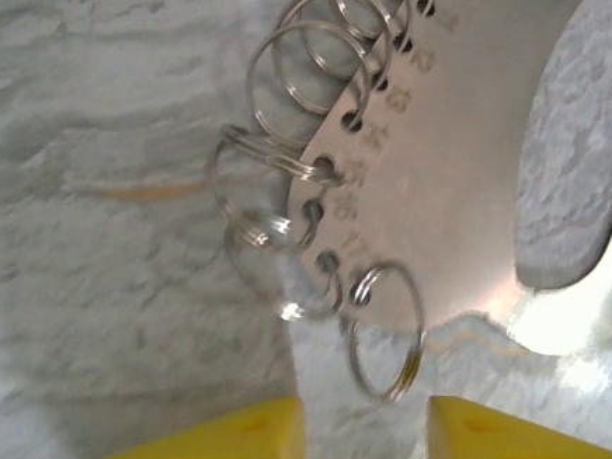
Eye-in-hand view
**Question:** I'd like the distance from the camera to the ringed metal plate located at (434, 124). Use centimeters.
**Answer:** It's 11.0 centimeters away.

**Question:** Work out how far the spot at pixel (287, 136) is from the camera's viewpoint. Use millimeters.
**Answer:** It's roughly 103 millimeters from the lens.

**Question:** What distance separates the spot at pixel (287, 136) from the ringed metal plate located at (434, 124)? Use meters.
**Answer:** Approximately 0.030 meters.

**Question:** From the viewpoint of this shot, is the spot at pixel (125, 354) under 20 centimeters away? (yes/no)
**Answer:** yes

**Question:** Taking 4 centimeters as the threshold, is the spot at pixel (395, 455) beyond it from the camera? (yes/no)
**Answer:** yes

